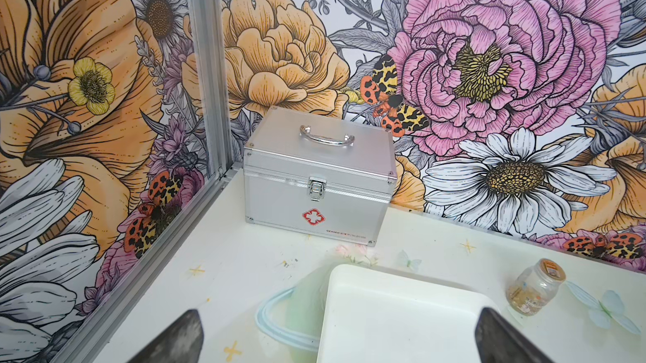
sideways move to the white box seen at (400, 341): 86 millimeters right
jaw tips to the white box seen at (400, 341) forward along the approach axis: 197 millimeters
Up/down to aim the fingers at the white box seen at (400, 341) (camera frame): down
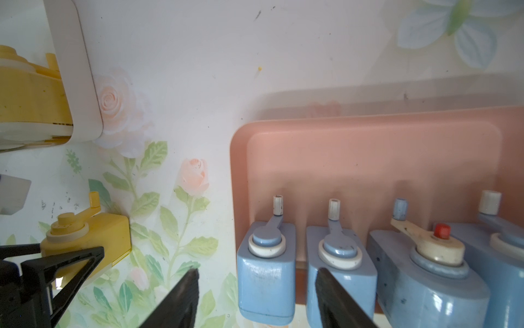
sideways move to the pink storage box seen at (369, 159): 120 millimeters right
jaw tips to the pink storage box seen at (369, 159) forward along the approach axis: 122 millimeters
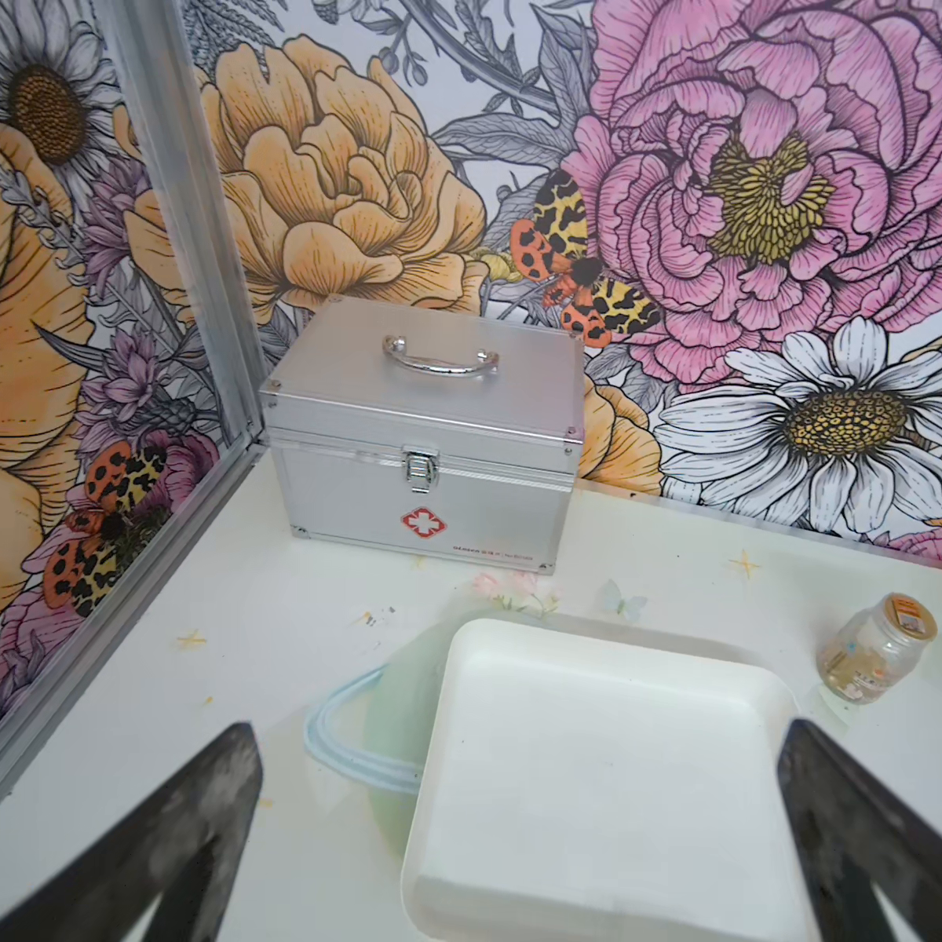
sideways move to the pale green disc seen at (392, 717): 103 millimeters left
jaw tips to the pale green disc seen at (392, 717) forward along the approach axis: 213 millimeters
